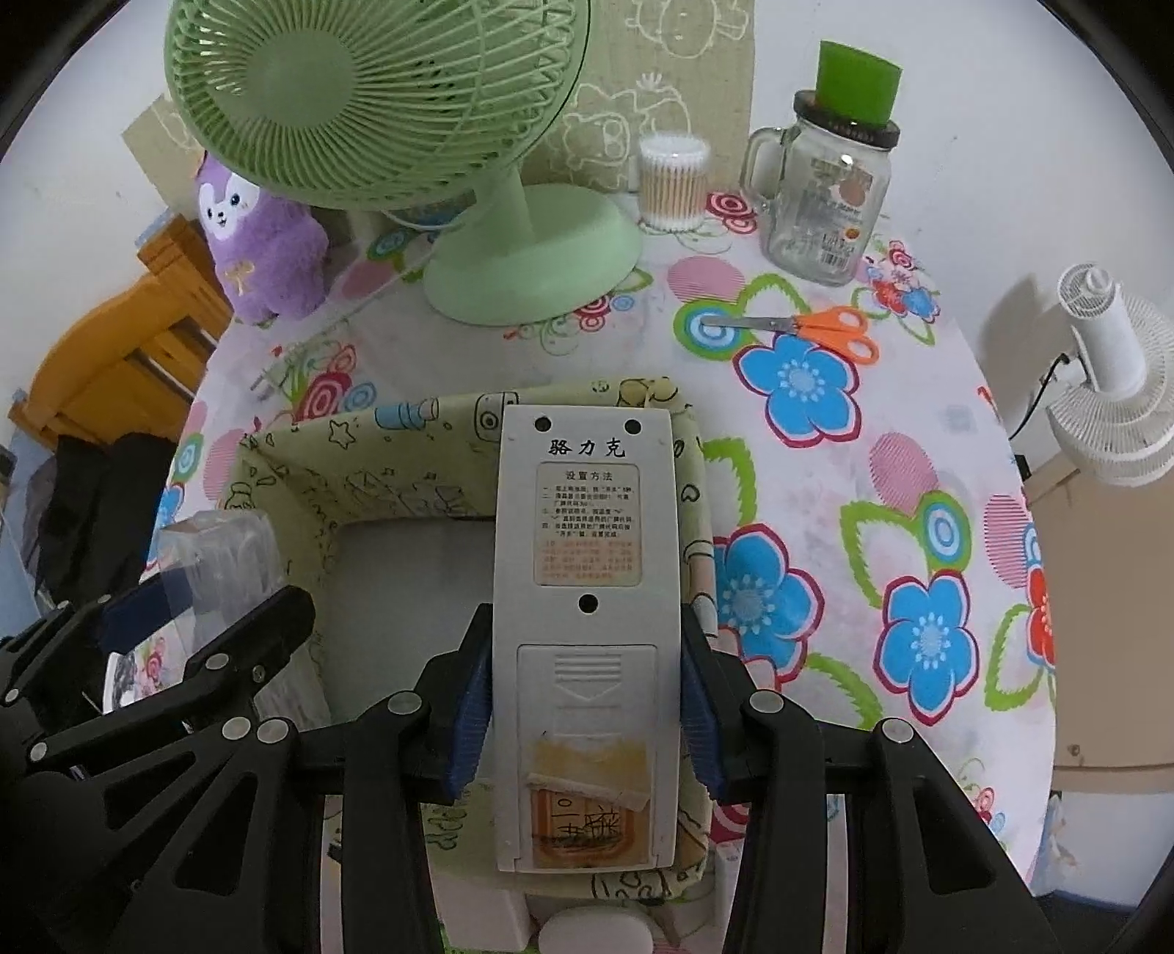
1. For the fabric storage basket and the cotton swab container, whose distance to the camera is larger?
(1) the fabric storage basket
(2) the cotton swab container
(2) the cotton swab container
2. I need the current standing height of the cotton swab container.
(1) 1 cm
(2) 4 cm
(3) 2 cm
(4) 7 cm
(4) 7 cm
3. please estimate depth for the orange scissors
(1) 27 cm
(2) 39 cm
(1) 27 cm
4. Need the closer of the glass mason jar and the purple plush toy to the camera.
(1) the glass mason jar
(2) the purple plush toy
(1) the glass mason jar
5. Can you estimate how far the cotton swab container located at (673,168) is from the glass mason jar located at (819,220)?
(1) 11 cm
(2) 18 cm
(1) 11 cm
